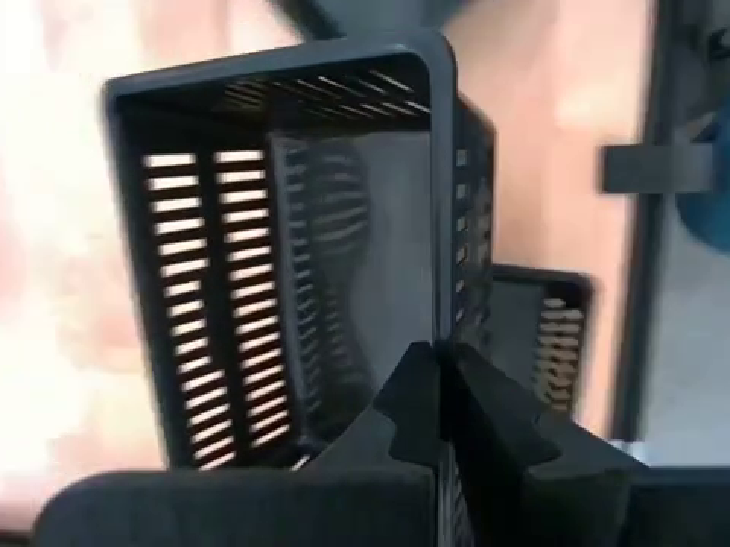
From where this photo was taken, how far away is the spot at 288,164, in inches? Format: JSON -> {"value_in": 7.2}
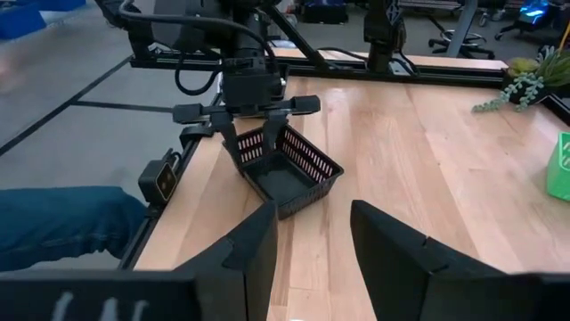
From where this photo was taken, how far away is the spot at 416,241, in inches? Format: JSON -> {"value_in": 2.8}
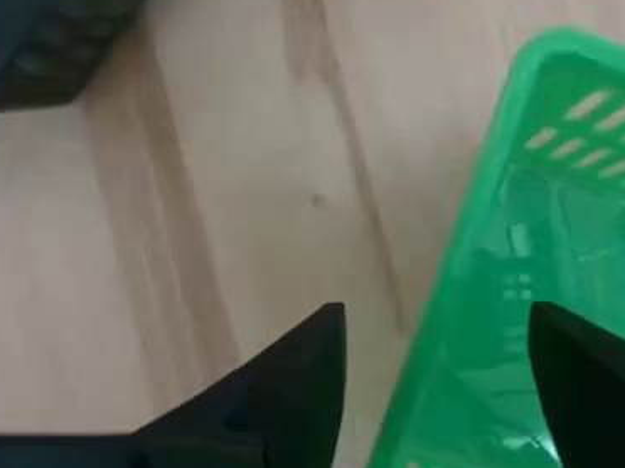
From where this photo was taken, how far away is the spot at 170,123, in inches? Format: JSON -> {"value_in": 6.0}
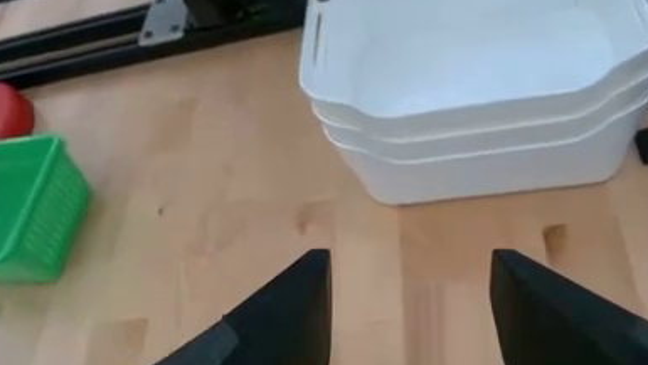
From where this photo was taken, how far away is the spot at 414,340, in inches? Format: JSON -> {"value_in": 13.3}
